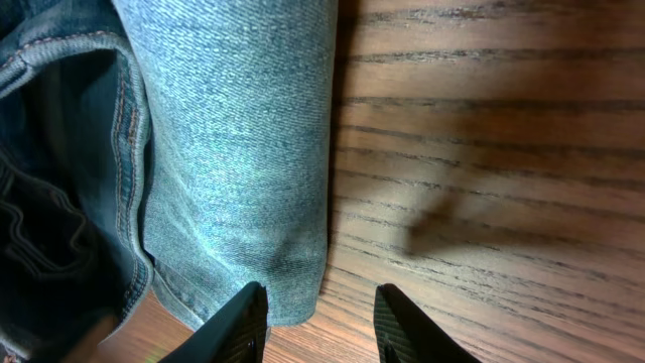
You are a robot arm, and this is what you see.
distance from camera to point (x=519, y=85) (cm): 6.8
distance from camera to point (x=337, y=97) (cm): 8.9
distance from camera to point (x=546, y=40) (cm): 6.3
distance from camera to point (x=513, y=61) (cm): 6.7
